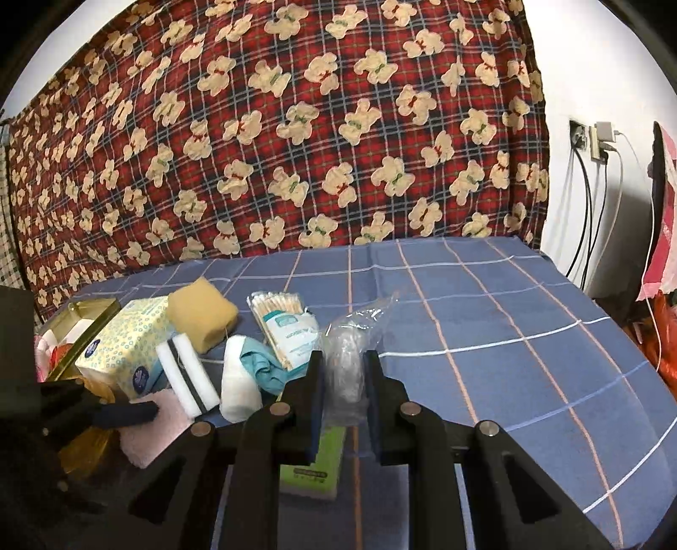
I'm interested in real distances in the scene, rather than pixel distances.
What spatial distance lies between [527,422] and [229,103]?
0.560m

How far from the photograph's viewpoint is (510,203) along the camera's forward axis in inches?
16.68

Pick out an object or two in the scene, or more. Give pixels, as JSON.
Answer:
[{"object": "clear plastic bag", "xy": [347, 356]}]

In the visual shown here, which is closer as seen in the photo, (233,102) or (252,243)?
(233,102)

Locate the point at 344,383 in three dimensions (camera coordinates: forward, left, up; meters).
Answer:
(0.101, -0.001, -0.037)

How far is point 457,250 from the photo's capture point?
0.414m

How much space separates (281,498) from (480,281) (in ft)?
1.087

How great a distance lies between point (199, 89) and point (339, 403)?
19.84 inches

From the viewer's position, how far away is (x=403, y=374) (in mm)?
203

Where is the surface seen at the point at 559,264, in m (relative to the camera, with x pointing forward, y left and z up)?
(0.484, -0.549, 0.069)

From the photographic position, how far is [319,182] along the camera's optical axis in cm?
42.4

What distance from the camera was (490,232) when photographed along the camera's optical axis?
461 millimetres

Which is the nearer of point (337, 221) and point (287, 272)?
point (287, 272)

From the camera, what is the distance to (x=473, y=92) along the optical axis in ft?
1.055

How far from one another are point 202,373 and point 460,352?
0.699ft

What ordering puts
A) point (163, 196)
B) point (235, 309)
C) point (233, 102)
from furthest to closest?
1. point (163, 196)
2. point (233, 102)
3. point (235, 309)

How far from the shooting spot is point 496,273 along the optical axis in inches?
13.04

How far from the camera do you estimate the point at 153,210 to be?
1.343ft
